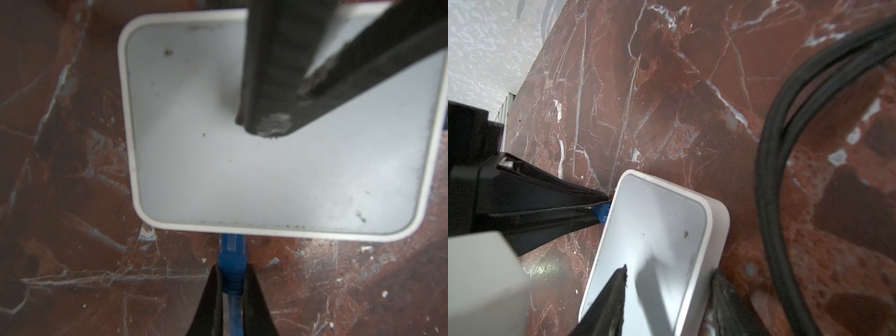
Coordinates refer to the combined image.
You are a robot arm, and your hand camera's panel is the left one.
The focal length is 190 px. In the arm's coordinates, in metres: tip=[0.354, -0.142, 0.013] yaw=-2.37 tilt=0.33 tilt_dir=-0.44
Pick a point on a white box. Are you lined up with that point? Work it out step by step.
White box: at (257, 174)
Spot straight below the gripper: (232, 276)
Gap right in the image ≈ 0.011 m
Gap up in the image ≈ 0.051 m
Image right, in the arm's axes = (cos(yaw), sin(yaw)) = (cos(-2.37), sin(-2.37)) = (-0.717, -0.697)
Image up, in the arm's axes = (-sin(yaw), cos(yaw)) = (0.697, -0.717)
Move = gap right · image right + gap up · image up = 0.011 · (-0.717, -0.697) + 0.051 · (0.697, -0.717) = (0.028, -0.044) m
Target = tip + move = (0.354, -0.142) + (0.028, -0.044) = (0.382, -0.186) m
Length of the move = √(0.028² + (-0.044)²) = 0.052 m
Lined up (within 0.02 m)? 0.052 ≥ 0.02, so no
